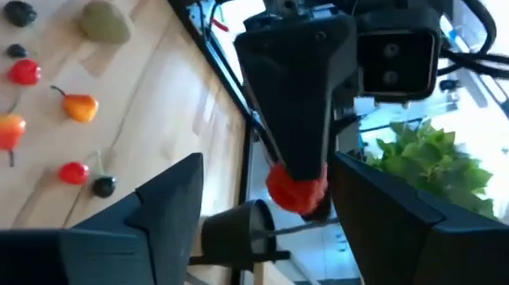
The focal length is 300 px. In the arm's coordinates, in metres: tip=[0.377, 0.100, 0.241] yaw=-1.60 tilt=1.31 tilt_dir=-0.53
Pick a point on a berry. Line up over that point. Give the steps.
Berry: at (296, 187)
Going straight down, the gripper lands: left of the image
Offset right in the image ≈ 0.013 m
Offset up in the image ≈ -0.004 m
Image right, in the arm's axes = (cos(yaw), sin(yaw)) = (cos(-1.60), sin(-1.60)) = (-0.029, -1.000)
Image up, in the arm's axes = (-sin(yaw), cos(yaw)) = (1.000, -0.029)
Move = offset right × image right + offset up × image up = 0.013 × (-0.029, -1.000) + (-0.004) × (1.000, -0.029) = (-0.004, -0.013) m
Goal = tip + move = (0.377, 0.100) + (-0.004, -0.013) = (0.373, 0.087) m
Distance to move = √((-0.004)² + (-0.013)²) = 0.014 m
Lined up to begin with (within 0.02 m)? 0.014 < 0.02, so yes
